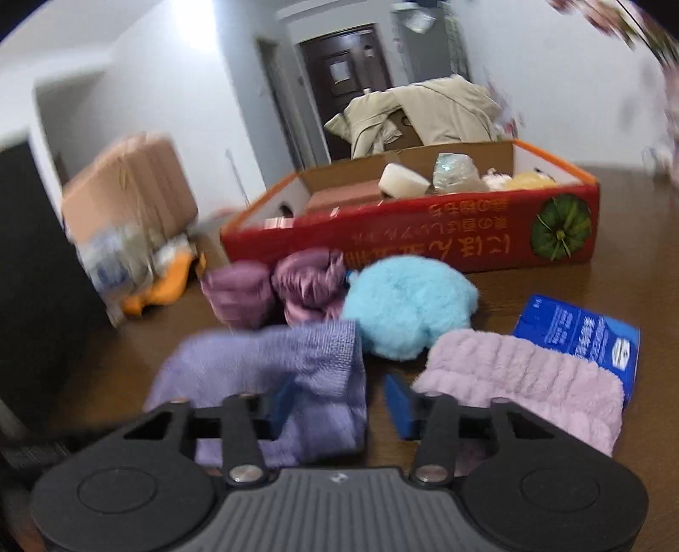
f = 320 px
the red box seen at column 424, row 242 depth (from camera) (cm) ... 23.5
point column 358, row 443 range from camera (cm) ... 14.5
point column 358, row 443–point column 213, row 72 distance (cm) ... 304.6
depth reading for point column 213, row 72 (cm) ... 202.8
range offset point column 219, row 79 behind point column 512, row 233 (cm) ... 185.4
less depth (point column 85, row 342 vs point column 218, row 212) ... point column 85, row 342
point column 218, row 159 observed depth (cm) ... 255.5
